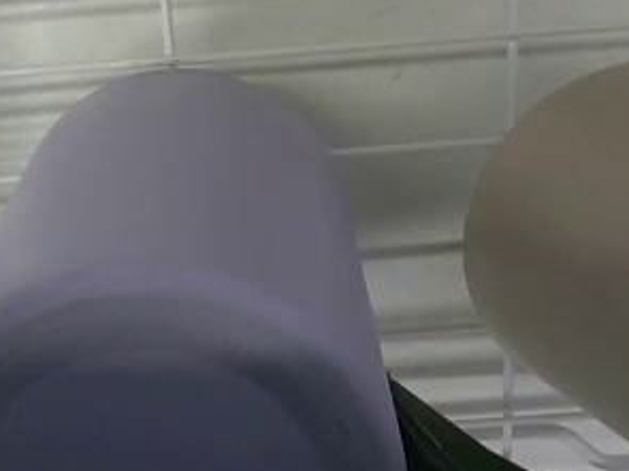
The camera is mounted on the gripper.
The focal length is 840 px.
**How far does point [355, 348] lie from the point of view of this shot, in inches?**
Somewhere near 4.0 inches.

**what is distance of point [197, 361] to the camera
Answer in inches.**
About 3.7 inches.

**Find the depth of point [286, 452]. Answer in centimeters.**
I'd estimate 9.7 centimeters.

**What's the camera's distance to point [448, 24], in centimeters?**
25.9 centimeters, roughly.

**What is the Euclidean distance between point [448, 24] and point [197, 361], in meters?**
Roughly 0.189 meters.

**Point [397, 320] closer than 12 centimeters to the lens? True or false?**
false

